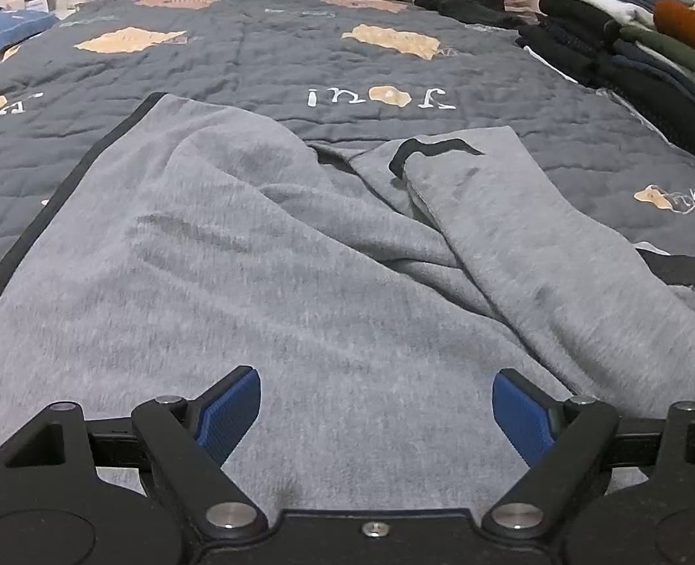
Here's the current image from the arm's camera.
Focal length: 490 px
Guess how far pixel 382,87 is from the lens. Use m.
about 0.629 meters
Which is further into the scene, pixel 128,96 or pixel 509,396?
pixel 128,96
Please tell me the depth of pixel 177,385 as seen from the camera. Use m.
about 0.228 meters
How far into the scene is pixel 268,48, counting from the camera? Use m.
about 0.767 meters
